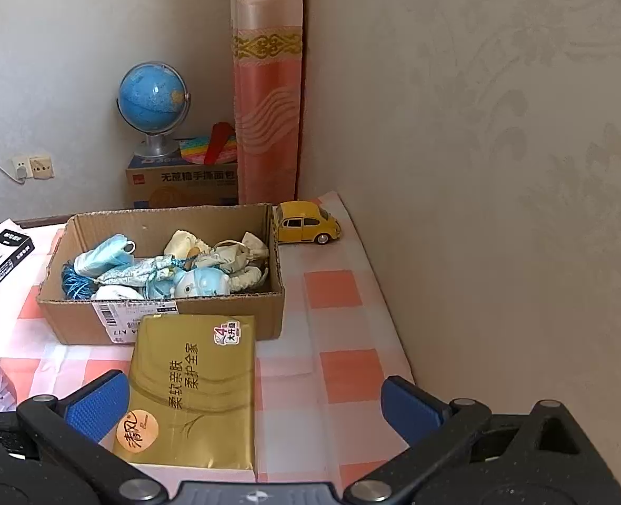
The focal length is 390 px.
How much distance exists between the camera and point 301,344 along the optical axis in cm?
36.4

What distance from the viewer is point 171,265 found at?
35.9cm

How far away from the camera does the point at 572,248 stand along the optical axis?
0.17m

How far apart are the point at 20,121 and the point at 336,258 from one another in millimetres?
1252

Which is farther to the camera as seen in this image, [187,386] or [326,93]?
[326,93]

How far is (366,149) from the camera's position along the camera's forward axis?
0.48 metres

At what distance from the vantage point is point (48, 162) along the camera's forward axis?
3.783 feet

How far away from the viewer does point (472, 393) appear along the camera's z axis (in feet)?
0.83

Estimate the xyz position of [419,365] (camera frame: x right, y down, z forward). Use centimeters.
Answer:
(10.2, 10.0, 34.0)

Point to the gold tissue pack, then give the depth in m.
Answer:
(191, 388), 0.248 m

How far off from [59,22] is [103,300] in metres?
1.13

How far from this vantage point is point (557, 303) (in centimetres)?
17.9

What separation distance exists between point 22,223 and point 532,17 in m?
1.67

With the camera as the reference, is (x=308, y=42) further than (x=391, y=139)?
Yes

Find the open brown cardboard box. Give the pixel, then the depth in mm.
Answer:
[226,307], 315 mm

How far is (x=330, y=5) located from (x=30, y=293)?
0.62m

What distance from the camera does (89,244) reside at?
40.7 centimetres

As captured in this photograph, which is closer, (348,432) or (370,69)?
(348,432)

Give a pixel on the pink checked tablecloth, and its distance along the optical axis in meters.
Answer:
[339, 288], 0.429 meters

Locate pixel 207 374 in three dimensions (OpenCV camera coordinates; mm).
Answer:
(-71, 85, 259)
